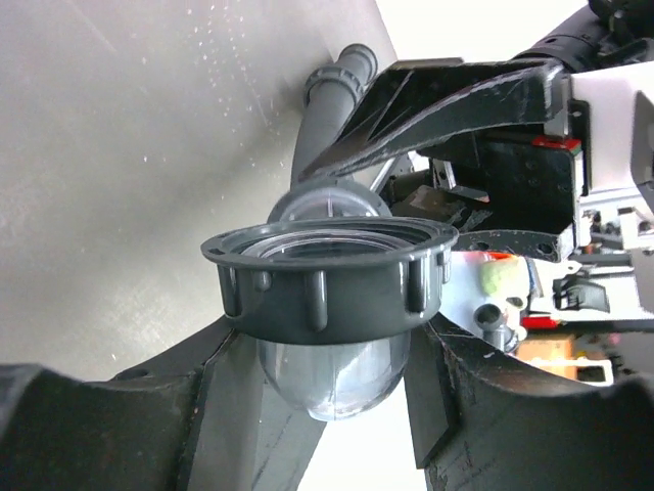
The spot at x=161, y=117 vs the spot at x=338, y=348: is the first one farther from the camera?
a) Yes
b) No
Answer:
a
How much distance separates the camera from the spot at x=86, y=316?
a) 18.7 in
b) 9.9 in
Answer:
b
How far back from the spot at x=101, y=181 is the spot at x=410, y=38 along the optical axis?
a) 17.9 in
b) 8.2 in
Answer:
a
For this image, determine the depth of the spot at x=369, y=149.
a) 12.0 in
b) 7.6 in
Answer:
b
What's the camera's distance to the spot at x=344, y=325?
a) 3.6 in
b) 2.4 in
c) 1.6 in
Answer:
a
